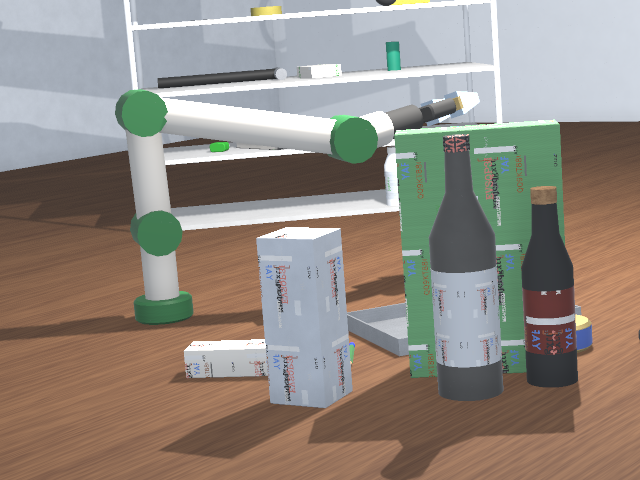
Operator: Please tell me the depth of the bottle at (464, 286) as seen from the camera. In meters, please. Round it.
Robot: 1.4 meters
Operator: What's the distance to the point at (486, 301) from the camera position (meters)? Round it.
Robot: 1.5 meters
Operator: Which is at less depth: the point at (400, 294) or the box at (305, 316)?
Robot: the box at (305, 316)
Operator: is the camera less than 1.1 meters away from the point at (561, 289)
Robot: no
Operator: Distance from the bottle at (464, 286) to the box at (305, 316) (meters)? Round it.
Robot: 0.2 meters
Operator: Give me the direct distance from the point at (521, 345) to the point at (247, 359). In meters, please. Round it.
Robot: 0.3 meters
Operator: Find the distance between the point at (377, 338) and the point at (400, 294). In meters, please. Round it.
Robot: 0.3 meters
